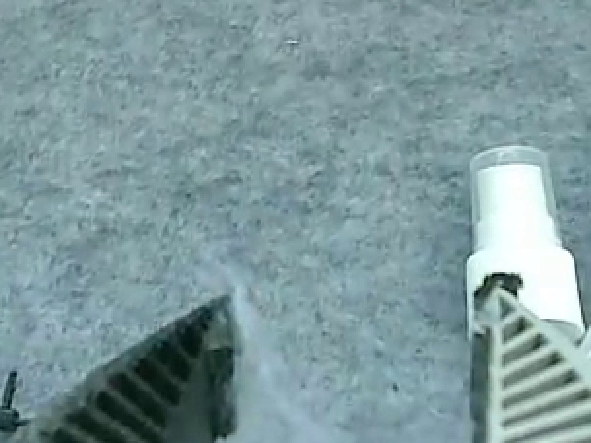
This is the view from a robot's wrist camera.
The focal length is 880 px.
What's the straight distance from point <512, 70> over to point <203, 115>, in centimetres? Approximately 7.7 cm.
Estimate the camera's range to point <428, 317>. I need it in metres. That's 0.196 m.
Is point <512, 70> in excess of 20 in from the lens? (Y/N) N
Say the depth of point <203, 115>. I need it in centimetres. The depth is 22.2 cm.
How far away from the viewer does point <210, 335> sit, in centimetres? Close to 12.5 cm.
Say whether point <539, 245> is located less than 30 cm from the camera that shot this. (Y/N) Y
